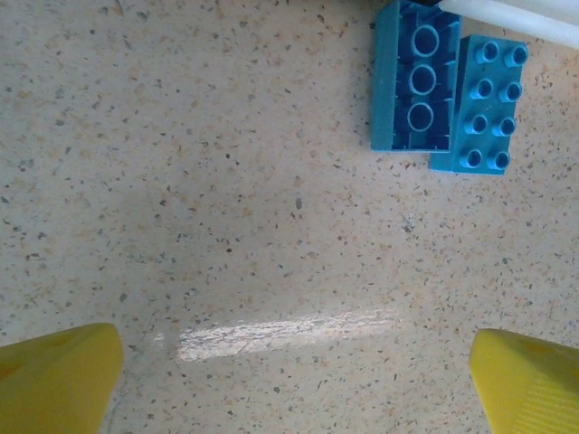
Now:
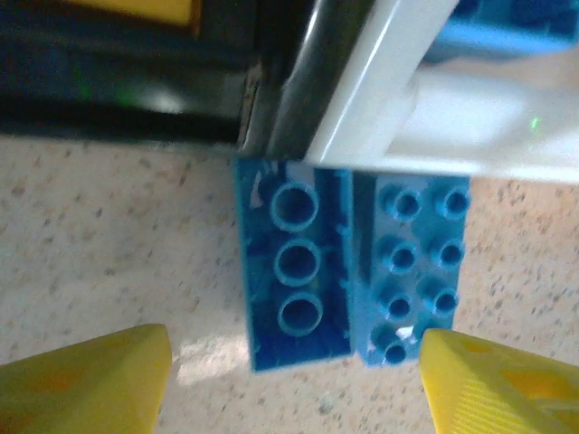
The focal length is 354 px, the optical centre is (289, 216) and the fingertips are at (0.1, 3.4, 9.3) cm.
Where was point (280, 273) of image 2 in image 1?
[412, 85]
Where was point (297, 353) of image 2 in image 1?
[416, 143]
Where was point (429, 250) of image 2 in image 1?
[498, 91]
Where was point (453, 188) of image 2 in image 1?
[518, 45]
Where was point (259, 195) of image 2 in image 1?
[406, 28]
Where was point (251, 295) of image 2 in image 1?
[395, 95]
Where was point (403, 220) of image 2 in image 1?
[485, 65]
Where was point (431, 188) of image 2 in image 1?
[504, 46]
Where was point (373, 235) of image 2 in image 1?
[464, 74]
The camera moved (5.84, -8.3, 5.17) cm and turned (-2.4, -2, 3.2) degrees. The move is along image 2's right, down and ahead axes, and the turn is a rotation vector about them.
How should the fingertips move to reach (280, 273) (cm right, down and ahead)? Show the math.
In image 1: (412, 85)
Lens distortion: small
Without the rotation = (412, 85) rotated by (2.4, 2, -3.2) degrees = (420, 59)
Shift in y = 59 - 273 = -214 px
Pixels from centre = 59 - 216 = -157 px
Depth = (focal length · move down - pixels from centre · move ahead) / shift = (354 · (-8.3) - (-157) · 5.17) / (-214) = (-2938.2 - (-811.69)) / (-214) = -2126.51 / (-214) = 9.9 cm
Right of the camera = (x - centre x) · depth / focal length = (280 - 289) · 9.9 / 354 = -0.3 cm
Down from the camera = (y - centre y) · depth / focal length = (273 - 216) · 9.9 / 354 = 1.6 cm
From the fingertips = (right, down, depth) - fingertips = (-0.3, 1.6, 9.9) - (0.1, 3.4, 9.3) = (-0.4, -1.8, 0.6) cm
Is that point where the fingertips would close? maybe
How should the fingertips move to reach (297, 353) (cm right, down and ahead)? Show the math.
In image 1: (416, 143)
Lens distortion: small
Without the rotation = (416, 143) rotated by (2.4, 2, -3.2) degrees = (427, 119)
Shift in y = 119 - 353 = -234 px
Pixels from centre = 119 - 216 = -97 px
Depth = (focal length · move down - pixels from centre · move ahead) / shift = (354 · (-8.3) - (-97) · 5.17) / (-234) = (-2938.2 - (-501.49)) / (-234) = -2436.71 / (-234) = 10.4 cm
Right of the camera = (x - centre x) · depth / focal length = (297 - 289) · 10.4 / 354 = 0.2 cm
Down from the camera = (y - centre y) · depth / focal length = (353 - 216) · 10.4 / 354 = 4.0 cm
From the fingertips = (right, down, depth) - fingertips = (0.2, 4.0, 10.4) - (0.1, 3.4, 9.3) = (0.1, 0.6, 1.1) cm
Is that point where the fingertips would close? maybe
